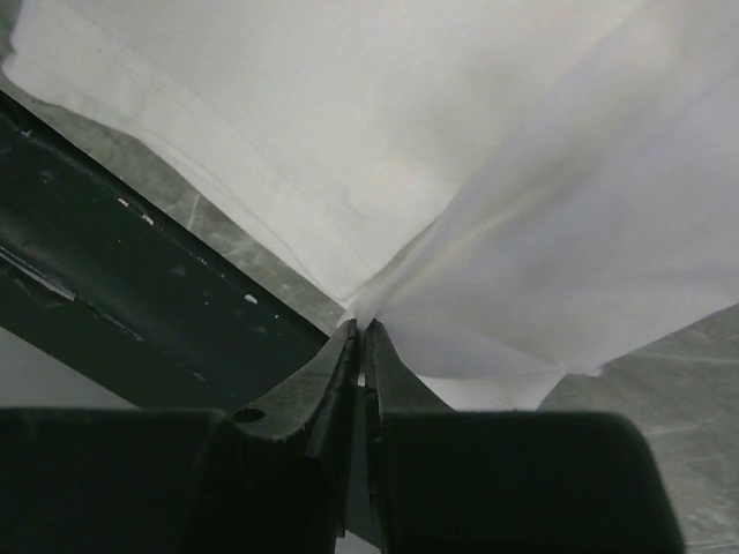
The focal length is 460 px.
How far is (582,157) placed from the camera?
141 millimetres

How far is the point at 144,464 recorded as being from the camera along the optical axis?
3.1cm

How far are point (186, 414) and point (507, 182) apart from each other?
135 millimetres

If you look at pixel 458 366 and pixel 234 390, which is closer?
pixel 458 366

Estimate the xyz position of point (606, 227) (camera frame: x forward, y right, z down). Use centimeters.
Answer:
(15.2, 7.7, -1.6)

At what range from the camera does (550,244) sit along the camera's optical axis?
158 mm

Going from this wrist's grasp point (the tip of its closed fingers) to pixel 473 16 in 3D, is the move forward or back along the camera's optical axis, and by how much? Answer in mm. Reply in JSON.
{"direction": "back", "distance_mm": 23}

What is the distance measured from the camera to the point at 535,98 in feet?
0.44

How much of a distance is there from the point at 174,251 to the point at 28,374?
145 mm

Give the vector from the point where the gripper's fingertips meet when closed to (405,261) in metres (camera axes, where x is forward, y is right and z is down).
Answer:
(0.021, 0.015, -0.023)

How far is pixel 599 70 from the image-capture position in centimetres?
12.7

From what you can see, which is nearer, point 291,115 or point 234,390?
point 291,115

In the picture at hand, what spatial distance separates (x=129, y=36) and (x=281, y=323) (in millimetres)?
120

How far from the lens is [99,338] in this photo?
221mm

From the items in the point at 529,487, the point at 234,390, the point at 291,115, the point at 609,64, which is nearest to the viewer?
the point at 529,487

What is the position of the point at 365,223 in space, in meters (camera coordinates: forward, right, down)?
(0.168, -0.005, -0.019)

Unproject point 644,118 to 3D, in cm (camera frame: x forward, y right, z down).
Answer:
(13.2, 7.8, -4.6)

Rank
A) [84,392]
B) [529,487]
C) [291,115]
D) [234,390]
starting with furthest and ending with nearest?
[84,392] → [234,390] → [291,115] → [529,487]

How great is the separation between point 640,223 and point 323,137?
0.359 feet

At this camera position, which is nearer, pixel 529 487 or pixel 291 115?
pixel 529 487

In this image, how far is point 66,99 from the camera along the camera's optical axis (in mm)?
161

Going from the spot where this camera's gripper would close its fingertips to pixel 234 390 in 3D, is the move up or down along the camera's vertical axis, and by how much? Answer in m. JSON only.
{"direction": "down", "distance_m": 0.040}

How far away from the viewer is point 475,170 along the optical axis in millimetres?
150

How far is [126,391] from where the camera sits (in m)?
0.24

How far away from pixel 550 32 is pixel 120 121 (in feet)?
0.48

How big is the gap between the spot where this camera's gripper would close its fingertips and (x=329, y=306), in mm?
48

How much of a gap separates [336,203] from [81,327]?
0.15 metres
